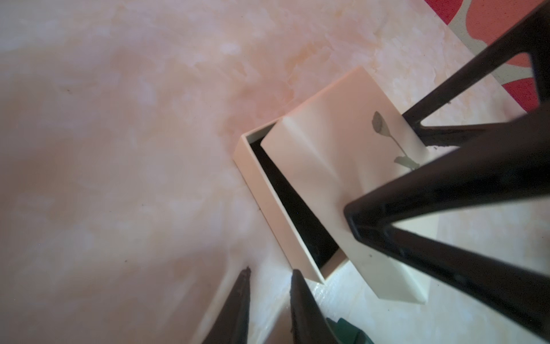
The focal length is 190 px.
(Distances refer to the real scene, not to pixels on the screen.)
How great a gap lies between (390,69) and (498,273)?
0.24 meters

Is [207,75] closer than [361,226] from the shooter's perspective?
No

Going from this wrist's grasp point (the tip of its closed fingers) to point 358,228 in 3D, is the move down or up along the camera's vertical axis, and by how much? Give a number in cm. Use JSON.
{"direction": "up", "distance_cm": 2.7}

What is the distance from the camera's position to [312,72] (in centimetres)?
18.6

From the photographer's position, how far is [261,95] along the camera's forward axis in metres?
0.16

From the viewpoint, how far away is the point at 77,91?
11.6 cm

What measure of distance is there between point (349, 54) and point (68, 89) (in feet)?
0.79

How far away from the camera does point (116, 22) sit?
0.14 metres

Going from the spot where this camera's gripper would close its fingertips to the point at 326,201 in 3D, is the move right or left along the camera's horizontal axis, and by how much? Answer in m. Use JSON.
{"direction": "right", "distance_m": 0.025}

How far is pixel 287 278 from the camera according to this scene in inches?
4.82

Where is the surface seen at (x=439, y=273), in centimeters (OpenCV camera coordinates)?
(5.3, 3.1, 6.1)

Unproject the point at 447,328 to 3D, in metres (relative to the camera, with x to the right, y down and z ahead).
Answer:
(0.137, 0.117, 0.149)

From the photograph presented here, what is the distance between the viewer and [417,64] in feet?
0.84

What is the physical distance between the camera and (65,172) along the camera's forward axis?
10.3 cm

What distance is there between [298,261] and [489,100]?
391mm

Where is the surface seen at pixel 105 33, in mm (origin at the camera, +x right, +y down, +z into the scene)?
(-114, -86, 132)

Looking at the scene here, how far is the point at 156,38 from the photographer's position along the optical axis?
143 mm

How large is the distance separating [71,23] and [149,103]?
0.07m

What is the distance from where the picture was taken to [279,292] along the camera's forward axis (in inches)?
4.67

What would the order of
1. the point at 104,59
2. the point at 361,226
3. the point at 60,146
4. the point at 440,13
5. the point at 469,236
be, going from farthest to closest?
the point at 440,13 → the point at 469,236 → the point at 104,59 → the point at 60,146 → the point at 361,226

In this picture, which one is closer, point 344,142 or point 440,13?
point 344,142

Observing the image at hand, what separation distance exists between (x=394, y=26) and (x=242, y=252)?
0.33 meters

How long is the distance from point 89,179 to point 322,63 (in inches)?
8.00

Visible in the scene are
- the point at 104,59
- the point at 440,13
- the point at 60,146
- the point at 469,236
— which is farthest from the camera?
the point at 440,13

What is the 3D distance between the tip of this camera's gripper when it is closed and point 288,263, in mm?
33

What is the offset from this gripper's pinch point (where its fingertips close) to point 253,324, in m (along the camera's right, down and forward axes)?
(-0.010, 0.033, 0.014)

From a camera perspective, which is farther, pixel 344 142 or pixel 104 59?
pixel 104 59
